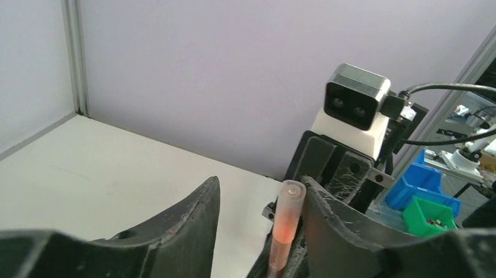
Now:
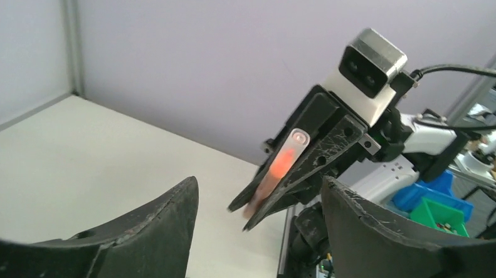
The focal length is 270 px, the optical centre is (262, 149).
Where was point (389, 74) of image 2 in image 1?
moved
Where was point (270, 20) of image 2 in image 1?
[263, 39]
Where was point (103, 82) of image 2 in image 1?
[106, 101]
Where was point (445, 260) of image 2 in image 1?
on the gripper
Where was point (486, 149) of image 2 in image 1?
[472, 147]
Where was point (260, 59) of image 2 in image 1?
[255, 74]
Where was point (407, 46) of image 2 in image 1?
[389, 57]
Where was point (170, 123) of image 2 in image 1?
[171, 137]
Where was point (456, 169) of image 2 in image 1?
[445, 168]
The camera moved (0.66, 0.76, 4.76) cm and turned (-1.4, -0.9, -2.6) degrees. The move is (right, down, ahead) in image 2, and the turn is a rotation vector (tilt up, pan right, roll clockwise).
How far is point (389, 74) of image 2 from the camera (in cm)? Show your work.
Same point in image 1: it moved, so can't triangulate
Depth: about 19.5 cm
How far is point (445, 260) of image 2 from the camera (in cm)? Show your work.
Same point in image 1: it moves with the camera, so can't triangulate
Depth: about 4.9 cm
